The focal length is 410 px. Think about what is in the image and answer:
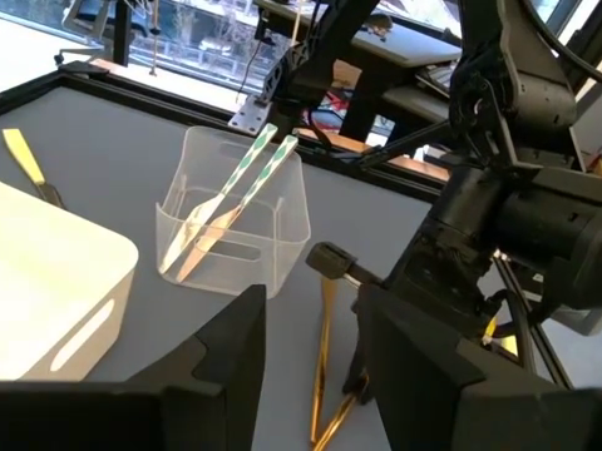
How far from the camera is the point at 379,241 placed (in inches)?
21.62

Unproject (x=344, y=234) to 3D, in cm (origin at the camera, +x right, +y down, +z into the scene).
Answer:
(5.5, 1.2, 53.4)

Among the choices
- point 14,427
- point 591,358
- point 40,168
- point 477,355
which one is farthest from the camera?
point 591,358

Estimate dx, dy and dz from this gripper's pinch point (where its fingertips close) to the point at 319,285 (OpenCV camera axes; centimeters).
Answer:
(1.6, 4.4, 33.1)

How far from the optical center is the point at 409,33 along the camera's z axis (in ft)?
4.318

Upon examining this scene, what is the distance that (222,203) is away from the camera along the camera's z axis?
437 mm

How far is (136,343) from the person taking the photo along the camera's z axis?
31.3 centimetres

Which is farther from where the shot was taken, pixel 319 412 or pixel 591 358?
pixel 591 358

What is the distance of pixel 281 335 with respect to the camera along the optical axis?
0.368 m

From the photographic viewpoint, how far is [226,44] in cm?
319.5

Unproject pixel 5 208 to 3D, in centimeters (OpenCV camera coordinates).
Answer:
(-23.4, -1.3, 30.3)

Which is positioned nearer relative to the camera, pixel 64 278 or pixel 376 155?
pixel 64 278

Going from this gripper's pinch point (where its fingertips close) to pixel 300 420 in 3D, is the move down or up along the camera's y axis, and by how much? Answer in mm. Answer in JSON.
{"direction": "down", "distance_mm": 129}

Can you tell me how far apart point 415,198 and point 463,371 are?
64.8 centimetres

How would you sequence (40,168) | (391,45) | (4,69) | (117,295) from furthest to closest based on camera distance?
(4,69) > (391,45) > (40,168) > (117,295)

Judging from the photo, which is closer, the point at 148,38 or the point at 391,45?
the point at 391,45

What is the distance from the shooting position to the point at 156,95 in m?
0.682

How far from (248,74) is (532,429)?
3.382 m

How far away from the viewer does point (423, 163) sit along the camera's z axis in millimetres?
807

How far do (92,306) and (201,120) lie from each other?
18.69 inches

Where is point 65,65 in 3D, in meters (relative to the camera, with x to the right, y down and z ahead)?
(-0.392, -0.267, 0.649)

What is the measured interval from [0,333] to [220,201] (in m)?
0.226

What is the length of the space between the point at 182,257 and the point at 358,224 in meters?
0.280

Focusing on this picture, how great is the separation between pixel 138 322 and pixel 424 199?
1.672 ft

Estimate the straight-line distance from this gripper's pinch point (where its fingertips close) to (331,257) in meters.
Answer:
0.210

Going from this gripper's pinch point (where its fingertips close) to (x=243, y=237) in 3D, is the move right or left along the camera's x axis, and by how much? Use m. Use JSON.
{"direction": "left", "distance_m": 0.051}

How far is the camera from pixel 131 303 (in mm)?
343
